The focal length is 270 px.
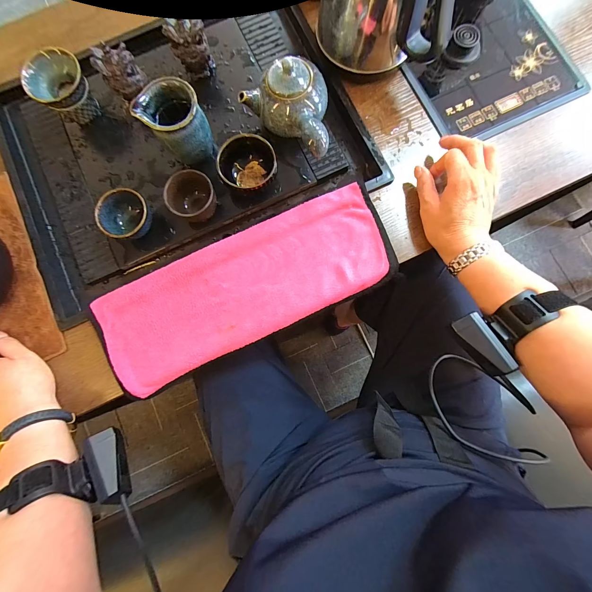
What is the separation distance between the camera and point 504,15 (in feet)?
1.287

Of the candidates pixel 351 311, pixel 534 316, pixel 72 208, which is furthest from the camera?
pixel 351 311

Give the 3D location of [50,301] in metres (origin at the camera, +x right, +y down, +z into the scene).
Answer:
(-0.319, 0.008, 0.351)

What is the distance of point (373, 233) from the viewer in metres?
0.350

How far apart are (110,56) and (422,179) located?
420 mm

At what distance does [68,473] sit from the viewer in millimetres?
256

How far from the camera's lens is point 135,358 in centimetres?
33.1

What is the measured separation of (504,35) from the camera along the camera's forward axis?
392 mm

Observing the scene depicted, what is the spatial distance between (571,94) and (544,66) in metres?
0.054

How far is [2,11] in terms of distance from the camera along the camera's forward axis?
3.801 feet

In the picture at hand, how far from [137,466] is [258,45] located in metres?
1.036

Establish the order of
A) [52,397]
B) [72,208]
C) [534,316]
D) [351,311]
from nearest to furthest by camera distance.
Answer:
1. [534,316]
2. [52,397]
3. [72,208]
4. [351,311]

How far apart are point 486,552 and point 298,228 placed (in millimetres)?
323

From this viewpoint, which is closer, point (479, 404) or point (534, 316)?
point (534, 316)

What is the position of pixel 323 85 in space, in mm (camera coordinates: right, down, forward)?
(35, -269, 345)

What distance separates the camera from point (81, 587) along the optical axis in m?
0.200

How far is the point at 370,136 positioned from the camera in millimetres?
374

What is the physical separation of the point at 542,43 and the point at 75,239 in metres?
0.710

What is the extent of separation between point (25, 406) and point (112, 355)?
90 millimetres

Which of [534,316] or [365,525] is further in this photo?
[534,316]

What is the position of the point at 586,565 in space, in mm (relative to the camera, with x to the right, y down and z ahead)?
(139, 129, 129)

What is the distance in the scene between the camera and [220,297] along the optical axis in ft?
1.134

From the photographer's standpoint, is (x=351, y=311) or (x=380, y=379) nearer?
(x=380, y=379)
